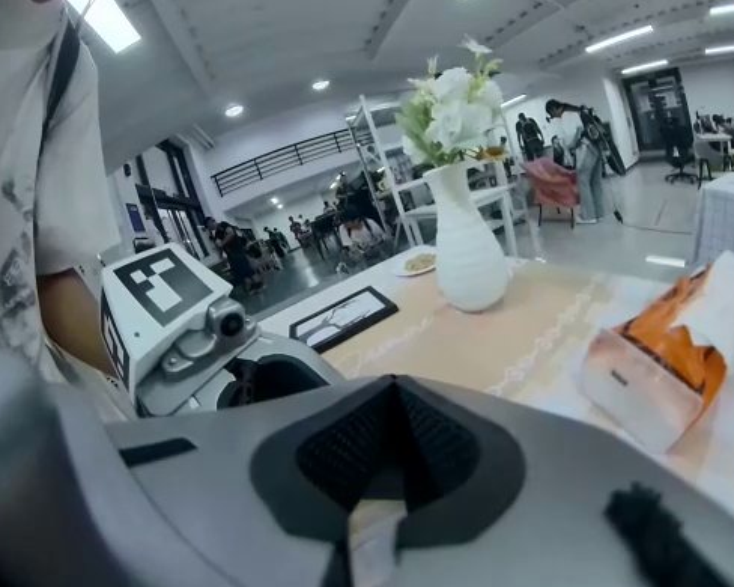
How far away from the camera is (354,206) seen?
2.728 m

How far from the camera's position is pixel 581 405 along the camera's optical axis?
12.8cm

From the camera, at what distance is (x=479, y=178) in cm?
257.6

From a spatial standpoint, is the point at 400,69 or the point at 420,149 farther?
the point at 400,69

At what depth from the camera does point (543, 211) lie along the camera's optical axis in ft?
8.024

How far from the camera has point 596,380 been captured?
0.378ft

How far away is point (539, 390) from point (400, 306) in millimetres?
270

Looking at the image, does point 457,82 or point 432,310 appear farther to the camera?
point 432,310

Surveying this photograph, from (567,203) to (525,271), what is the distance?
9.435 feet

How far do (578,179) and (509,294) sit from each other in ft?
9.968

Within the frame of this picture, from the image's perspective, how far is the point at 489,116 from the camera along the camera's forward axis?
0.549 feet

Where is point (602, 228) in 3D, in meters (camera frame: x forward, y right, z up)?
(1.649, 2.590, 0.656)

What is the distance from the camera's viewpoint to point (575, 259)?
1.487 metres

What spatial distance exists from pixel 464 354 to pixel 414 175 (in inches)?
106.50

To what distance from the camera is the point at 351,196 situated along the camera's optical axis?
2710mm

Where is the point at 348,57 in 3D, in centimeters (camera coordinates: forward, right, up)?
(193.2, -34.2, 283.8)

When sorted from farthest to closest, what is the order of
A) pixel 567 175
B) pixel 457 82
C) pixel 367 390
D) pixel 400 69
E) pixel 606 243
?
pixel 400 69 > pixel 567 175 > pixel 606 243 > pixel 457 82 > pixel 367 390

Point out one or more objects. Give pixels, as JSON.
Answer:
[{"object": "orange tissue pack", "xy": [667, 360]}]
